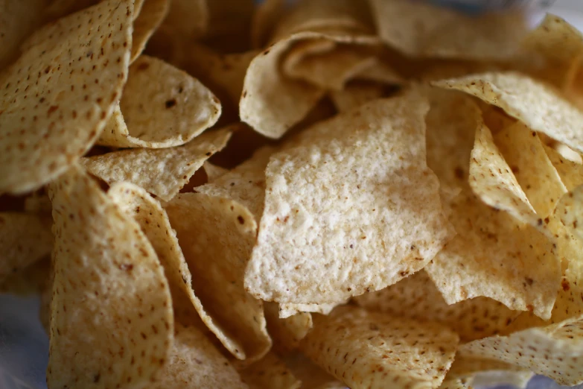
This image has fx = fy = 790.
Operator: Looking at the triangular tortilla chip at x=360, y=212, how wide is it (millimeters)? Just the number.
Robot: 58
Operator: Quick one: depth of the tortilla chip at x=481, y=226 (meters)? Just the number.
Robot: 0.197
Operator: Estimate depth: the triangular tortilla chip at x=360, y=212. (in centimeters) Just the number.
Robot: 18.6
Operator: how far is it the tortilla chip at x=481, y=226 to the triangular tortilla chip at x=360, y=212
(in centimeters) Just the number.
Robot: 3.3
